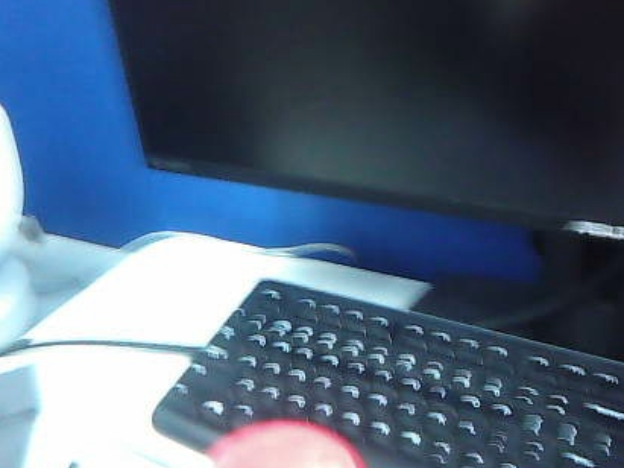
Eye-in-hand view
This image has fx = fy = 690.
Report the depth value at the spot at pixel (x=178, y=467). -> 42.0 cm
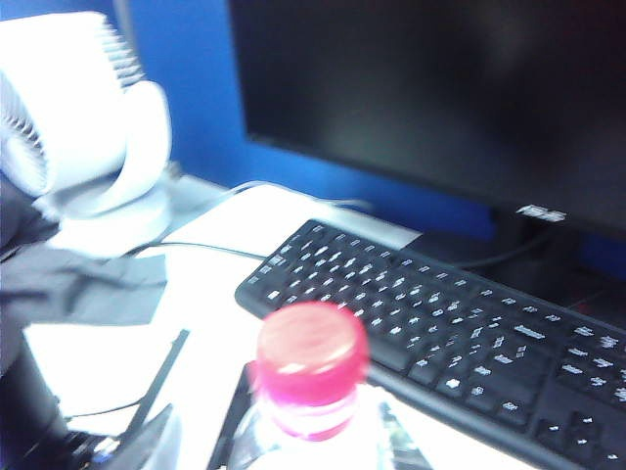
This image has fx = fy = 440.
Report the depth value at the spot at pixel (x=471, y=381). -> 36.0 cm
